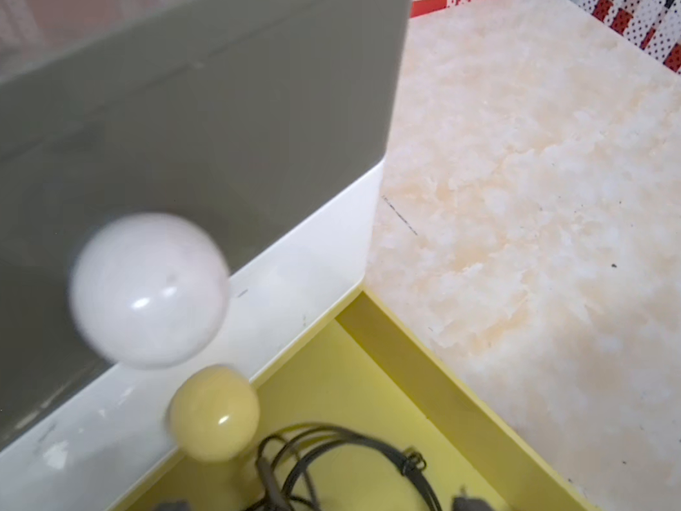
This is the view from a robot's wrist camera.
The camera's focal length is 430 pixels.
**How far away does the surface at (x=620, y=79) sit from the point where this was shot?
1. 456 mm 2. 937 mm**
1

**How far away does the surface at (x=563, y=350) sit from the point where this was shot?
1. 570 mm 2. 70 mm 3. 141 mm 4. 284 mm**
4

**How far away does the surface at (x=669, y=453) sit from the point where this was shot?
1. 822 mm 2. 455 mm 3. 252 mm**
3

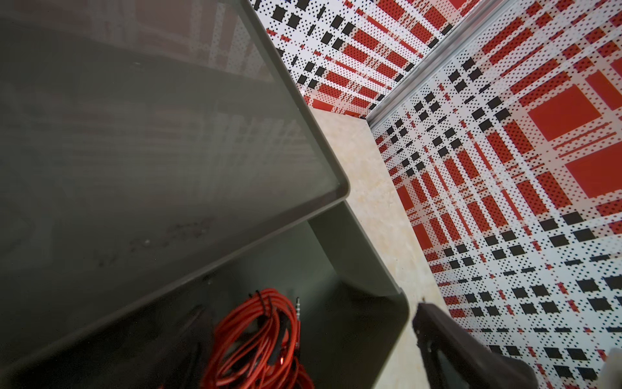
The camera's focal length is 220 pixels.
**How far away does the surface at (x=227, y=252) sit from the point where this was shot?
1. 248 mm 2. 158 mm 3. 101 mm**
3

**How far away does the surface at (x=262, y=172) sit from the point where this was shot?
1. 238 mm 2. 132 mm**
2

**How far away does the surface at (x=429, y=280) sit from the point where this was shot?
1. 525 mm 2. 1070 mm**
1

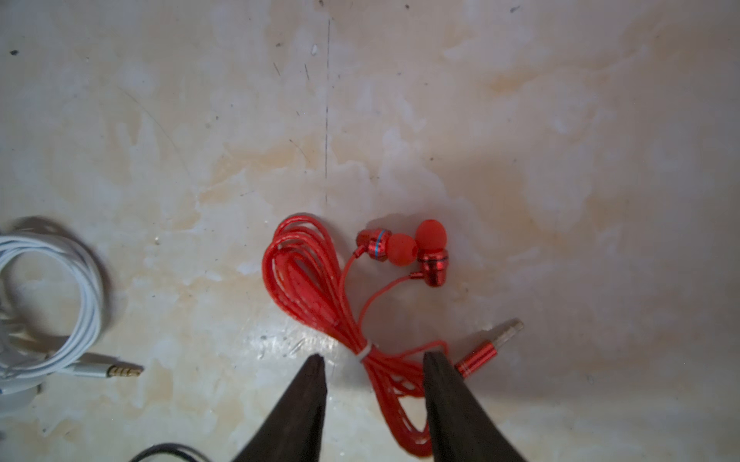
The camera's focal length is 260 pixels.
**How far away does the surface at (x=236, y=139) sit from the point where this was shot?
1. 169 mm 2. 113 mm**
2

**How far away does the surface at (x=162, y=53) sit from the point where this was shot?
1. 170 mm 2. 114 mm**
2

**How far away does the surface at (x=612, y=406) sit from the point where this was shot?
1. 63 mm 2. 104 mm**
2

